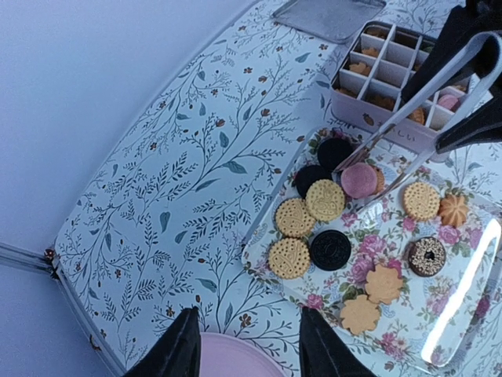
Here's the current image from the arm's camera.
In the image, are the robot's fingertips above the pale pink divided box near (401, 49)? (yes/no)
No.

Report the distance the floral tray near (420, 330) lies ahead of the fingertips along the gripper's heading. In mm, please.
About 71 mm.

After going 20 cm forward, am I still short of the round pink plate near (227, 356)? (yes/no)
No

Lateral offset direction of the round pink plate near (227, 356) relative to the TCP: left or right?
Left, no doubt.

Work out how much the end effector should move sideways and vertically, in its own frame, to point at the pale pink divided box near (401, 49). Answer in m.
It's 0.221 m to the right and 0.132 m up.

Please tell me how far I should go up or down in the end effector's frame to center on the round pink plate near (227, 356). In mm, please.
The TCP, moving up or down in the tool frame to center on the round pink plate near (227, 356), needs to go 212 mm down.

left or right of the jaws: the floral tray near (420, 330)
I'm going with right.

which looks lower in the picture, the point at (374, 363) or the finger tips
In the picture, the point at (374, 363) appears lower than the finger tips.

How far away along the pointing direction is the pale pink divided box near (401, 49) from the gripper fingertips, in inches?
12.0 in ahead.

